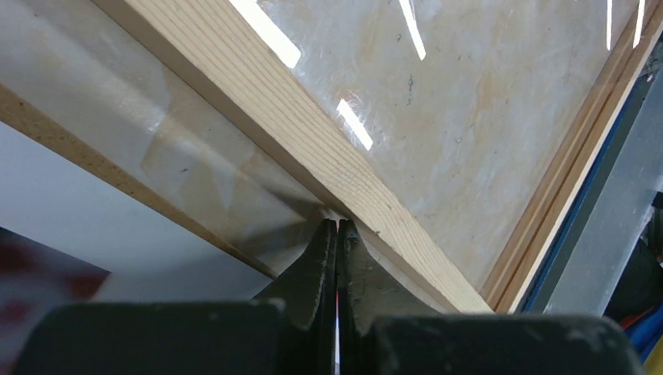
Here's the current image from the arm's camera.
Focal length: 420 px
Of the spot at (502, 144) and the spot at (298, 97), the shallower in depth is the spot at (298, 97).
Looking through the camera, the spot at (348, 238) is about 123 mm away.
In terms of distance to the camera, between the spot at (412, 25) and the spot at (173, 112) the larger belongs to the spot at (412, 25).
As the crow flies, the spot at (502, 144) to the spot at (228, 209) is 175 mm.
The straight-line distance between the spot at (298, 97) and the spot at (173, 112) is 30 mm.
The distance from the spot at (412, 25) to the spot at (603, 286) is 671 mm.
